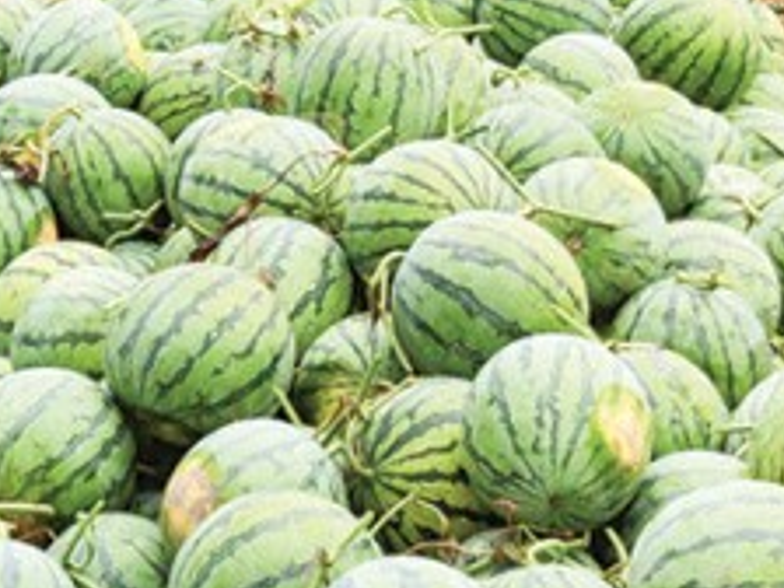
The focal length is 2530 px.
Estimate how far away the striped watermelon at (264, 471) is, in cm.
323.8
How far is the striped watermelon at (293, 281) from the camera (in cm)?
368.6
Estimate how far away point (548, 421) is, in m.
3.154
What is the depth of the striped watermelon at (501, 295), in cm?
344.9
